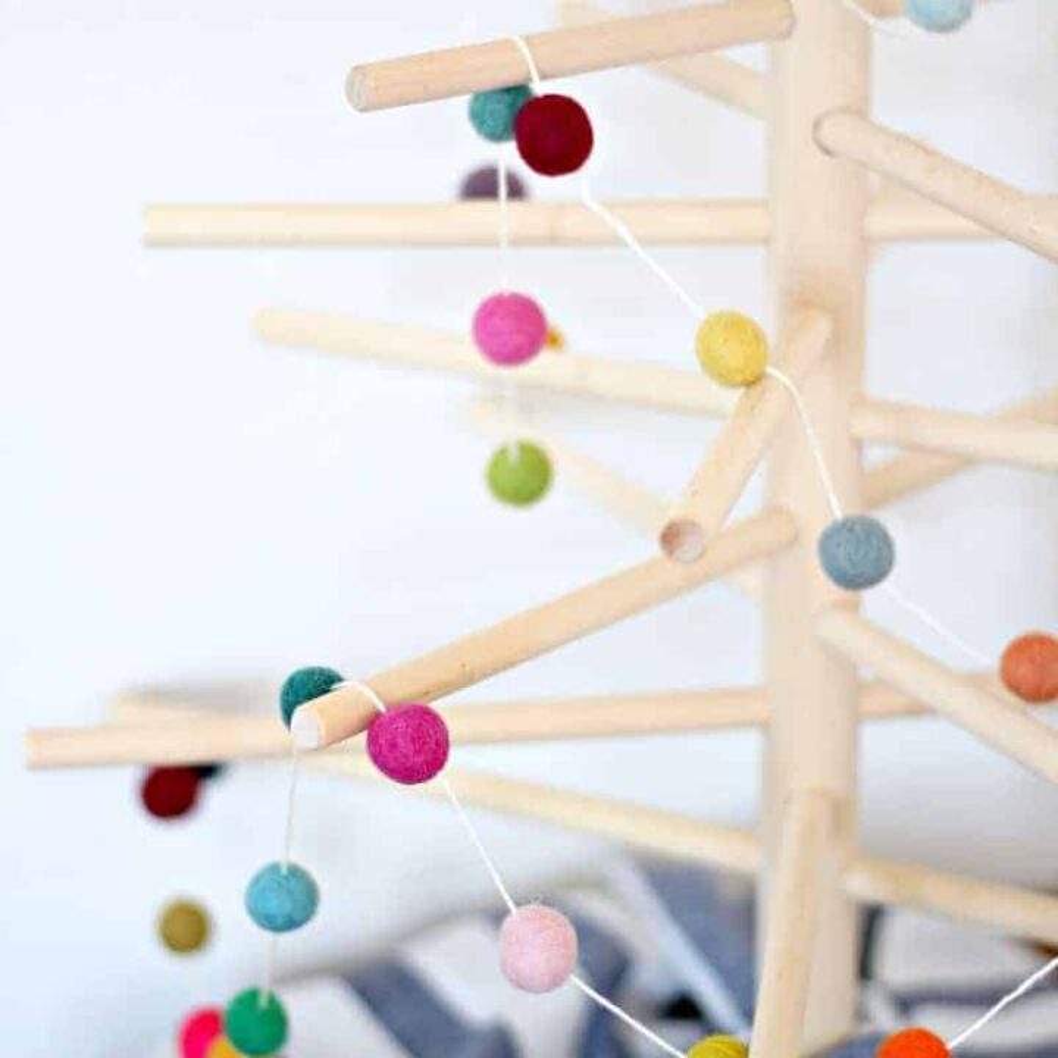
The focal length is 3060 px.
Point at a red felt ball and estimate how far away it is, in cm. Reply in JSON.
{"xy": [553, 134], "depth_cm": 86.2}
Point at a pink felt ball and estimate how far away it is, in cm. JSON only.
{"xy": [537, 948], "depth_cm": 86.4}
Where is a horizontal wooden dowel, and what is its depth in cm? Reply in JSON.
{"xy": [538, 632], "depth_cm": 87.8}
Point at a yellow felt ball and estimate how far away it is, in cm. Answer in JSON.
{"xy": [731, 348], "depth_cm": 89.4}
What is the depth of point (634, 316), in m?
1.195
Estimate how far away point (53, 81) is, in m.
1.092
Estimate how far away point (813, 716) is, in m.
1.017
